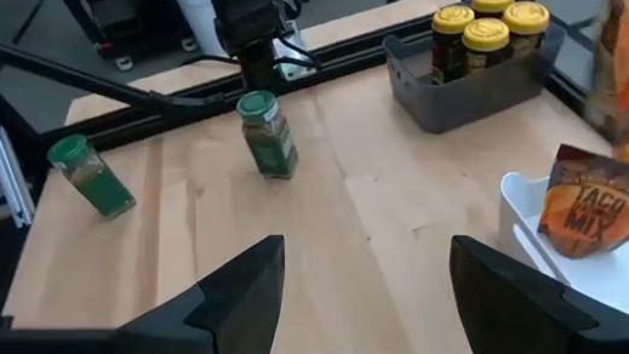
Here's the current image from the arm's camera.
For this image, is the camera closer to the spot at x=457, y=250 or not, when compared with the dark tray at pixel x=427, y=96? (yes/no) yes
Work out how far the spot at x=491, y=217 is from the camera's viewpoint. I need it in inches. Roughly 15.9 in from the viewpoint.
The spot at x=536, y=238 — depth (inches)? The camera is 11.6 in from the spot at x=536, y=238.
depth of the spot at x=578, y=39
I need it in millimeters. About 1906 mm.
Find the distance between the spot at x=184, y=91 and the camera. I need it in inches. It's 25.8 in away.
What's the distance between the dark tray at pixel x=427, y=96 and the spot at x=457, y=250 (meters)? Best guess: 0.385 m.
